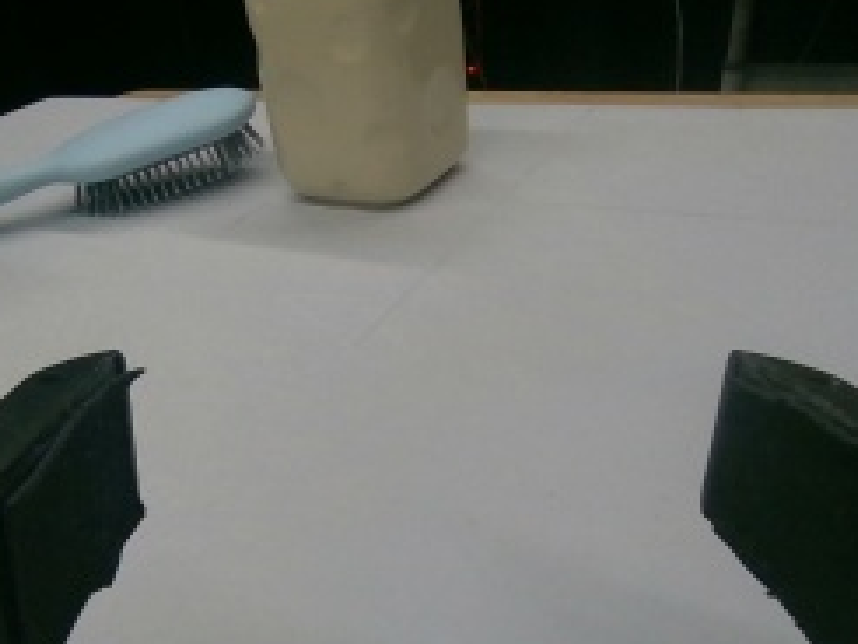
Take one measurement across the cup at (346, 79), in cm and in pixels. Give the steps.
True span ≈ 9.6 cm
Opposite edges: (261, 84), (464, 74)
Span in the image = √((464 − 261)² + (84 − 74)²) = 203 px
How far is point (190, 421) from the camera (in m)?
0.24
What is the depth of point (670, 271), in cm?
27.8
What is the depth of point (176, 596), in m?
0.18
